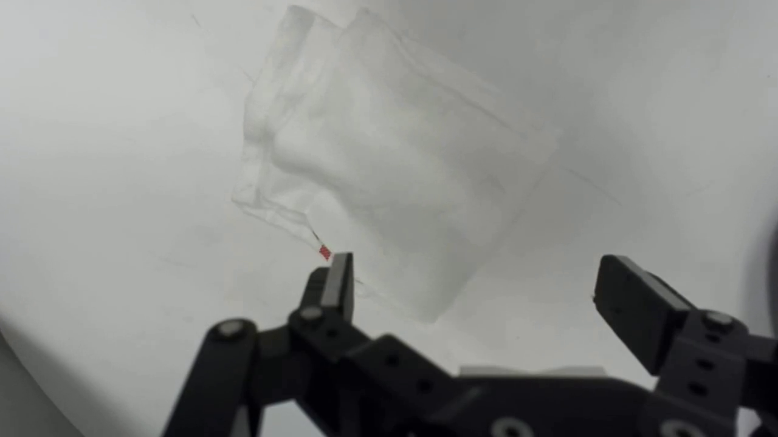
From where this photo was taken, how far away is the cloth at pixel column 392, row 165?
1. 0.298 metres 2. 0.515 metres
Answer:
1
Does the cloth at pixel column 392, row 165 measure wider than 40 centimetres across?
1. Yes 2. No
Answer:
2
